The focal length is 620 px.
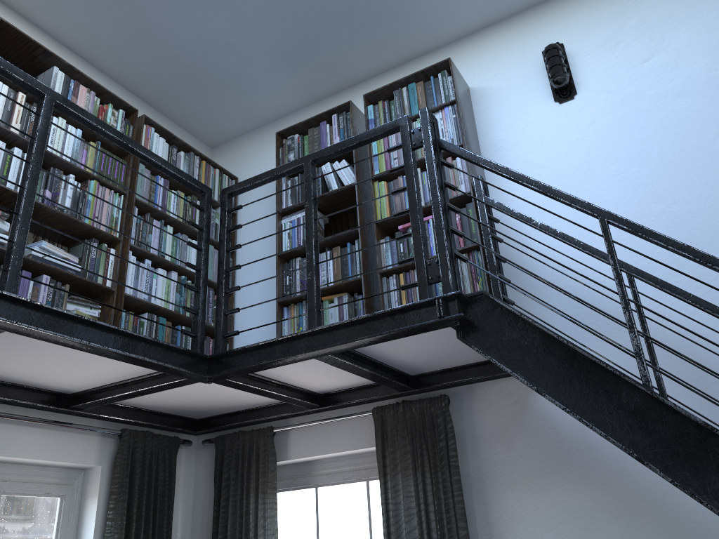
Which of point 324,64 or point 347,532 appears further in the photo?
point 324,64

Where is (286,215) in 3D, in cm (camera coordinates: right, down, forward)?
(-43, -18, 371)

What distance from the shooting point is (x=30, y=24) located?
3507 mm

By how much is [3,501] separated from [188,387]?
929 millimetres

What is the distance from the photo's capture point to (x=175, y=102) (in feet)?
13.7

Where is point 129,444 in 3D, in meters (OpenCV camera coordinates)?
(-1.18, 1.03, 3.19)

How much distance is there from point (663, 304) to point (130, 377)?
7.47 ft

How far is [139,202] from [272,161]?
3.55 feet

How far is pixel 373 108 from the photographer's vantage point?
3630 millimetres

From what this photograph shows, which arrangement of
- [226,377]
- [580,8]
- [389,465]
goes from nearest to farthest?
[226,377], [389,465], [580,8]

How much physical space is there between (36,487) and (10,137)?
5.41 ft

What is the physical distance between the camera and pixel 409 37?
12.5ft

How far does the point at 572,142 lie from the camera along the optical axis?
10.5 feet

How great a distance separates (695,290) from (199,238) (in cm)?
219

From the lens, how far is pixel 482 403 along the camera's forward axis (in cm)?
294

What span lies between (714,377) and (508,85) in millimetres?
1862

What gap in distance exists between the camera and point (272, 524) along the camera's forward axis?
3184mm

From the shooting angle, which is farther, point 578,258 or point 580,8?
point 580,8

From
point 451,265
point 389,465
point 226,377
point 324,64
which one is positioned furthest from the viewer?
point 324,64

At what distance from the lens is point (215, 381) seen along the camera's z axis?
8.73ft

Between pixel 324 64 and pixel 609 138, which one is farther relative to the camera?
pixel 324 64

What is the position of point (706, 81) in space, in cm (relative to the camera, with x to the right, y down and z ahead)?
(165, -77, 295)

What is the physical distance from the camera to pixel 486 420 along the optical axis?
9.51 ft
